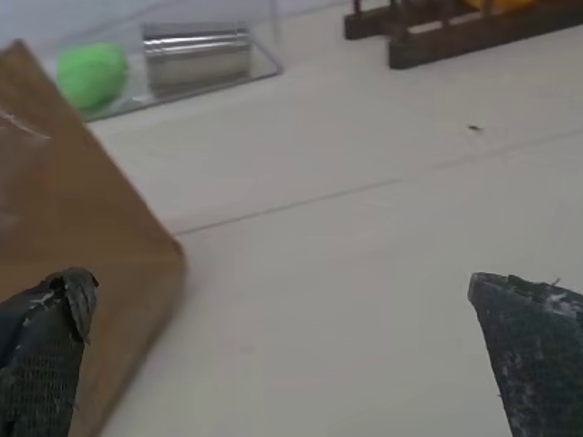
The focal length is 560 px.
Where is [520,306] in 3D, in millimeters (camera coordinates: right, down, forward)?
(35, 14, 89)

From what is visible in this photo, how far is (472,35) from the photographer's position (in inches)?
18.56

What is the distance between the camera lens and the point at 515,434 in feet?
0.293

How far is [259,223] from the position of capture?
1.017 ft

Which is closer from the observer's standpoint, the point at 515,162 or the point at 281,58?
the point at 515,162

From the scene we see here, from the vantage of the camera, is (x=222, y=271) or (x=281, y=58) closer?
(x=222, y=271)

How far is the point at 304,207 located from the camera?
317 mm

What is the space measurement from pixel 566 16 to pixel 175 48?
326mm

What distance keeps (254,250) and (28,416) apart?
0.728ft

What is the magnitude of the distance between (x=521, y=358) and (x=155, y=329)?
7.46 inches

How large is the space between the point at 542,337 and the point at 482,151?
28.2cm

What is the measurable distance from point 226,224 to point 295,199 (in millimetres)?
44

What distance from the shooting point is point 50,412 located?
0.252ft

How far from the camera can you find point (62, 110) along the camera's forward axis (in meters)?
0.216

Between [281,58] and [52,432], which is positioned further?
[281,58]

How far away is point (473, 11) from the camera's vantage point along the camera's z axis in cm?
52.2

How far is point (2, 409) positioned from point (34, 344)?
0.012m

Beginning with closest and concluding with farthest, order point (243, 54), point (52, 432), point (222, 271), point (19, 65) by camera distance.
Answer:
point (52, 432) < point (19, 65) < point (222, 271) < point (243, 54)

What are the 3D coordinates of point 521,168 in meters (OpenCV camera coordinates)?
(0.127, -0.027, 0.325)

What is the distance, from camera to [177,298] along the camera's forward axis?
26.5 centimetres

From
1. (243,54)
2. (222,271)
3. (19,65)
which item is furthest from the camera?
(243,54)

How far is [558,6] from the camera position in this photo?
48.3 centimetres

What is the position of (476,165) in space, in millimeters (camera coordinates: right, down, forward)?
(106, -30, 334)
